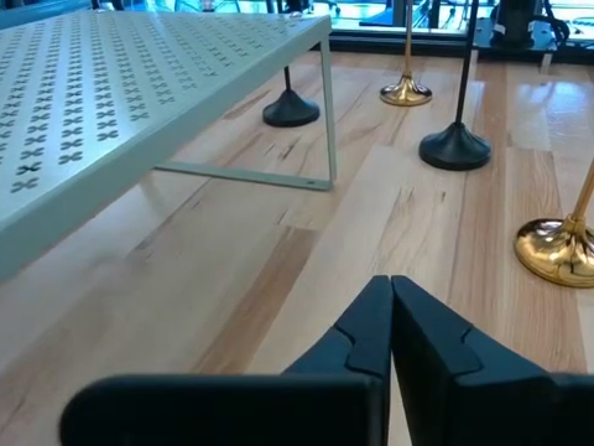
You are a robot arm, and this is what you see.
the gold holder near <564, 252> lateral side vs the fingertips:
Right
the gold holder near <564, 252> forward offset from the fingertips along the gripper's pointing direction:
15.3 centimeters
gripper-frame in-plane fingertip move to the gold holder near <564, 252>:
Right 13.2 centimeters and down 5.4 centimeters
